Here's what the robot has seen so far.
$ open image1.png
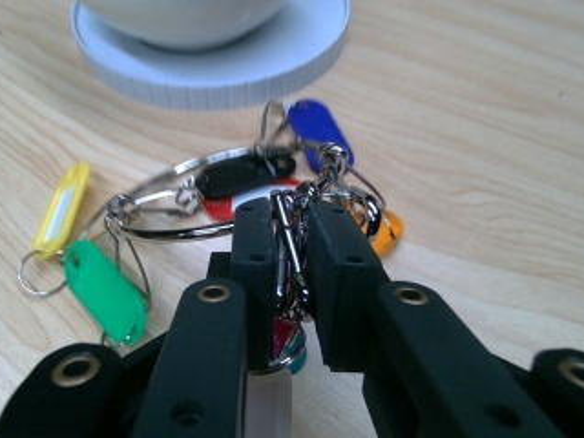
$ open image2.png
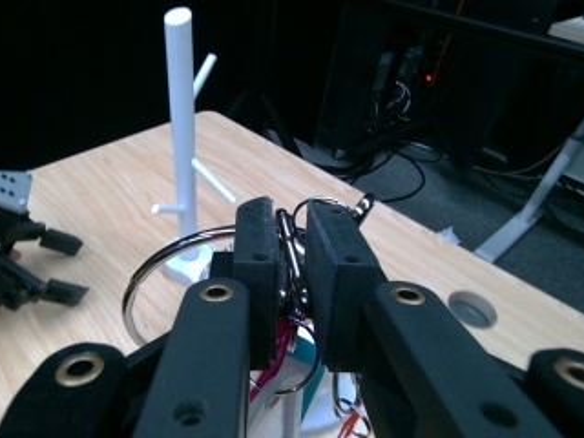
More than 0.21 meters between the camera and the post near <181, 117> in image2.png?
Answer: Yep.
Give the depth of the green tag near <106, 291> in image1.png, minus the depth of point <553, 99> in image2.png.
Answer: -1.601 meters.
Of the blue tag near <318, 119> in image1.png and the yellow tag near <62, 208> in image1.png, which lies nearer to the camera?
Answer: The yellow tag.
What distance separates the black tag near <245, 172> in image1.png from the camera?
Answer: About 0.181 meters.
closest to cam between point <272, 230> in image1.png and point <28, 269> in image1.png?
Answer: Point <272, 230> in image1.png.
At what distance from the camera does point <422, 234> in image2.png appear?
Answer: About 0.524 meters.
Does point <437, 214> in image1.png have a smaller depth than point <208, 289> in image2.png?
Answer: Nope.
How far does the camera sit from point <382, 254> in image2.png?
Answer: About 0.488 meters.
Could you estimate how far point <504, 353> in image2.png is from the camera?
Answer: About 0.401 meters.
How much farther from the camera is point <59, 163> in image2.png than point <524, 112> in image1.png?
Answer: 0.342 meters.
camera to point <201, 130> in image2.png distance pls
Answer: About 0.677 meters.
